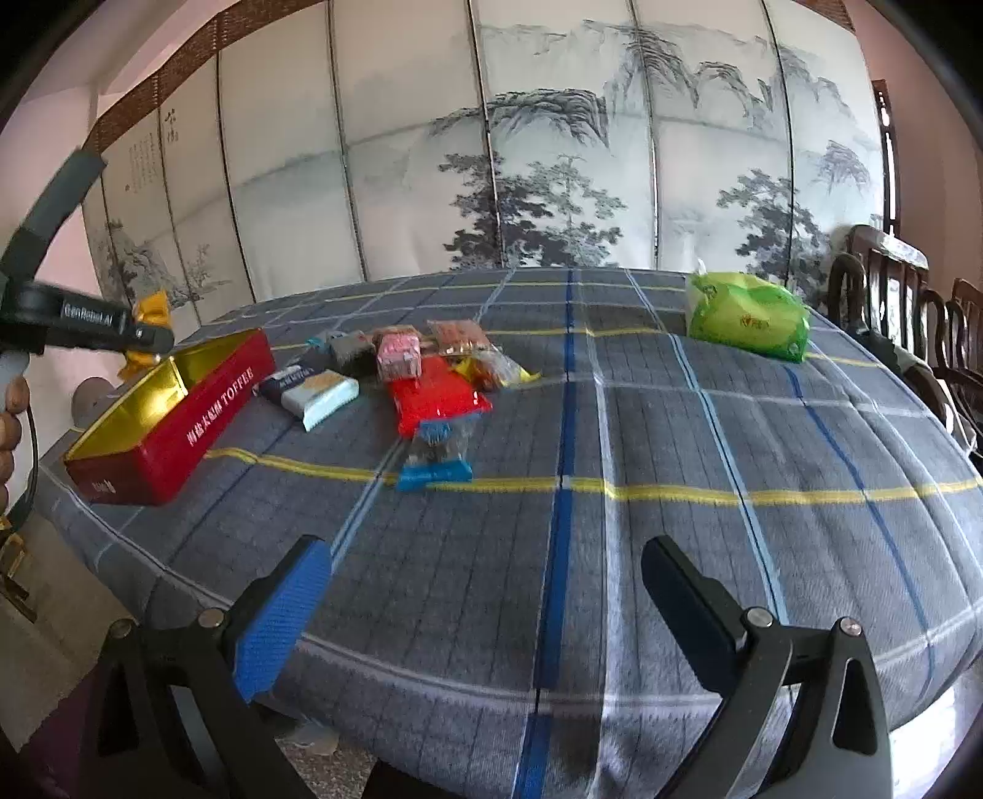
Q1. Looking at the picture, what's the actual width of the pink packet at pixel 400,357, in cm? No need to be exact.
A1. 3 cm.

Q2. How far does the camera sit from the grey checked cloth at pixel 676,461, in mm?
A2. 191 mm.

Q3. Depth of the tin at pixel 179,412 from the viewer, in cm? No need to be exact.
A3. 22 cm.

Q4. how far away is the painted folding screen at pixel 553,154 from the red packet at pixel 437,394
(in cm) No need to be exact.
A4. 99 cm.

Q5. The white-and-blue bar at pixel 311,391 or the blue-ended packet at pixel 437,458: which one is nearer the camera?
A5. The blue-ended packet.

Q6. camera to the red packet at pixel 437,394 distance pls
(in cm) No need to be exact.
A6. 26 cm.

